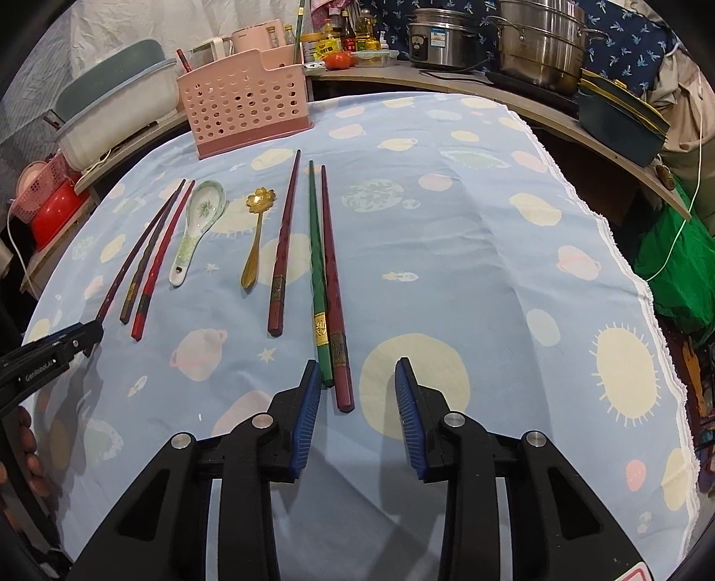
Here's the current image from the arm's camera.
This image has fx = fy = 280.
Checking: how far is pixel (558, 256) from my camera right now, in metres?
0.155m.
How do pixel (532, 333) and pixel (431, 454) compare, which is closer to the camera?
Pixel (431, 454).
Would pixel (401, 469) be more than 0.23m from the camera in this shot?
No.
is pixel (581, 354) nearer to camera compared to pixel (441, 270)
Yes.
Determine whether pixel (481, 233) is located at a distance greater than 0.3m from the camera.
No.
